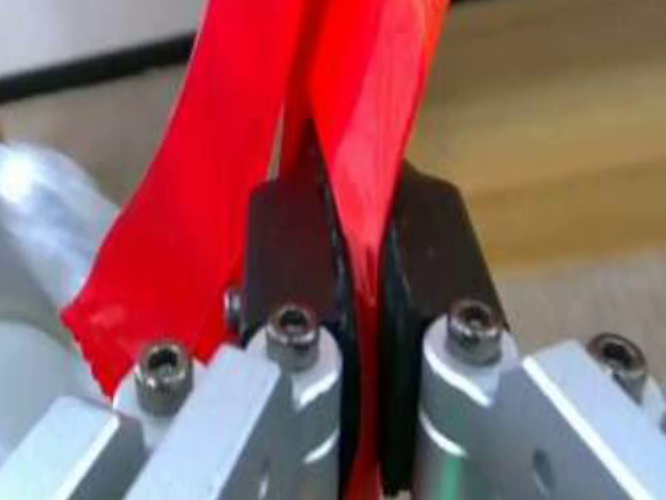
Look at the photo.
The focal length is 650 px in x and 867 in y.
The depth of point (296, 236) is 4.2 inches.
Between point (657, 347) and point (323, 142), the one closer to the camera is point (323, 142).
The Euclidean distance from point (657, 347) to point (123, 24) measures 39.9 inches.
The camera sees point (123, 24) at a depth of 47.7 inches.
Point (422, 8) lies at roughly 4.4 inches from the camera.
